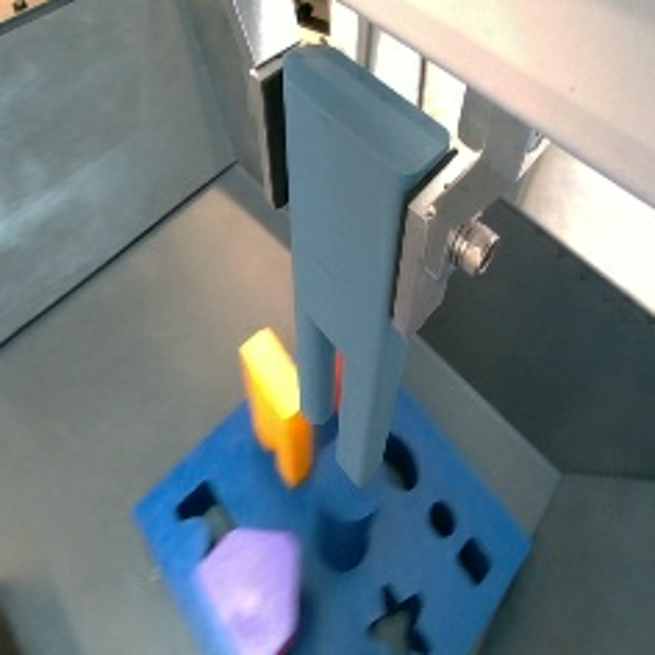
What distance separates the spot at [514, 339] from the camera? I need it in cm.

40.8 cm.

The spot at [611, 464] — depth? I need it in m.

0.386 m.

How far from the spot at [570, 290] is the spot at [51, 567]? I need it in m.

0.476 m.

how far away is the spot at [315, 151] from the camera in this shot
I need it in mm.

126 mm.

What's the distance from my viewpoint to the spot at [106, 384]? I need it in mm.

449 mm.

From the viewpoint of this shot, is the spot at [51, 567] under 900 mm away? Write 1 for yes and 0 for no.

1

